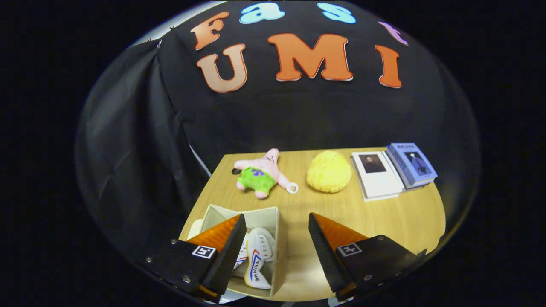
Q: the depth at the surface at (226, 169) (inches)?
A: 29.1
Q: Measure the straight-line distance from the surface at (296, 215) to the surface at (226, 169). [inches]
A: 19.0
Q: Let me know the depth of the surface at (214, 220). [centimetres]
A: 32.1
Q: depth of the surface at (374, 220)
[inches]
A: 13.4
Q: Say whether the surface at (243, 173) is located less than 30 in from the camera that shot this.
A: Yes.
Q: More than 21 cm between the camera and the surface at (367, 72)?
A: Yes.
